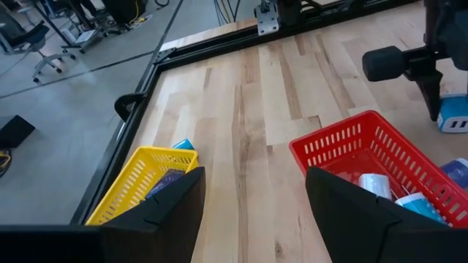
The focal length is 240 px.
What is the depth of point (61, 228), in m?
0.04
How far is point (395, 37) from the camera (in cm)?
44.2
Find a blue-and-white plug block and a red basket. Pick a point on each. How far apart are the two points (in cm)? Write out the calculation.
Blue-and-white plug block: at (452, 120), depth ≈ 27.6 cm
Red basket: at (358, 147), depth ≈ 30.1 cm
Gap across the image ≈ 10.4 cm
Depth gap = 30.1 - 27.6 = 2.5 cm
Straight-line distance = sqrt(gap across the image^2 + depth gap^2) = sqrt(10.4^2 + 2.5^2) = 10.7 cm
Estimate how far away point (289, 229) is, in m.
0.27
